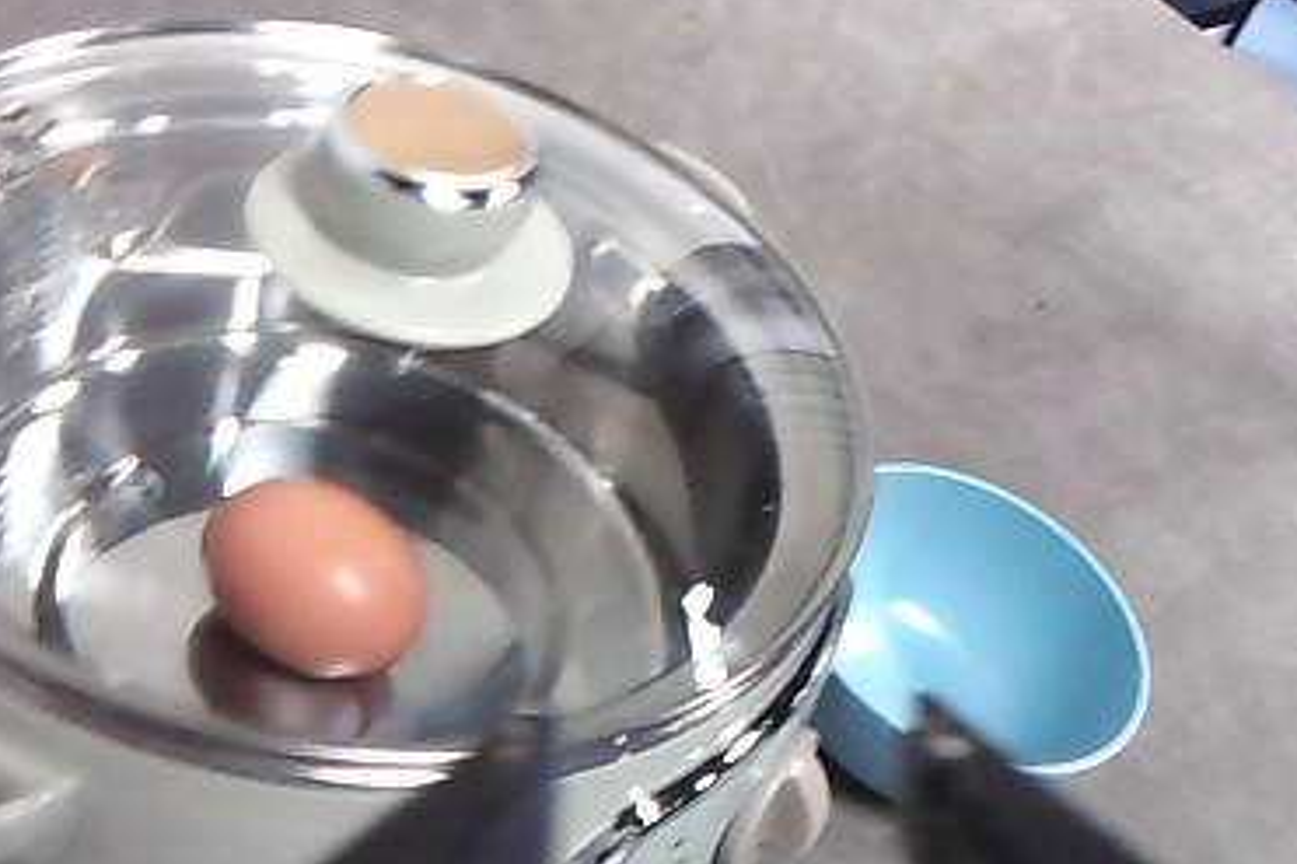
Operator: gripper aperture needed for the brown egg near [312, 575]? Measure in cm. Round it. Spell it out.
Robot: Five centimetres
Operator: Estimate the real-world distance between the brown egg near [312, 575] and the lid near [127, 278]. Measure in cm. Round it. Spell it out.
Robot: Ten centimetres
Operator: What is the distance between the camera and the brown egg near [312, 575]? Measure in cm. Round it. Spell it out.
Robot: Thirty-seven centimetres
